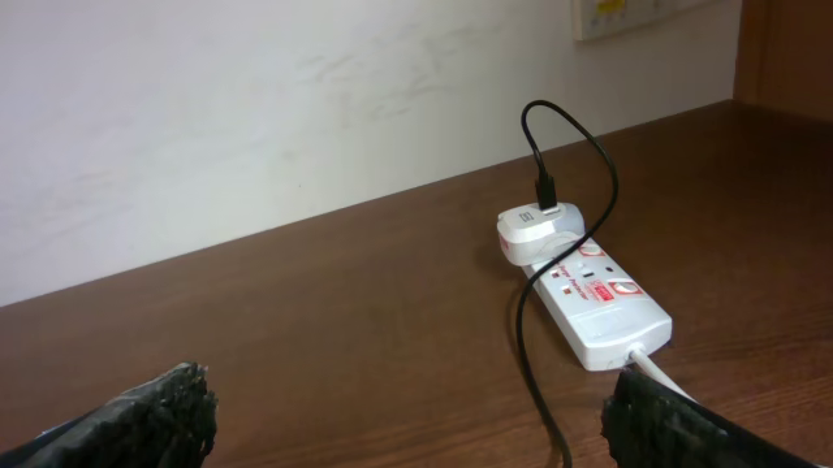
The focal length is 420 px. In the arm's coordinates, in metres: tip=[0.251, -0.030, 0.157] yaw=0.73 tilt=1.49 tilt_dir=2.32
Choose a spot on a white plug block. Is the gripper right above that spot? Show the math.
White plug block: pixel (612, 320)
Going straight down, the gripper lands: below the picture
Error right in the picture ≈ 0.103 m
Error up in the picture ≈ 0.157 m
Picture right, in the arm's axes = (cos(yaw), sin(yaw)) = (cos(0.73), sin(0.73)) = (0.745, 0.667)
Picture up, in the arm's axes = (-sin(yaw), cos(yaw)) = (-0.667, 0.745)
Move = error right * picture right + error up * picture up = 0.103 * (0.745, 0.667) + 0.157 * (-0.667, 0.745) = (-0.028, 0.186) m
Goal = tip + move = (0.251, -0.030) + (-0.028, 0.186) = (0.223, 0.156) m
Distance to move = sqrt((-0.028)^2 + 0.186^2) = 0.188 m
Lined up (within 0.02 m)? 0.188 >= 0.02, so no
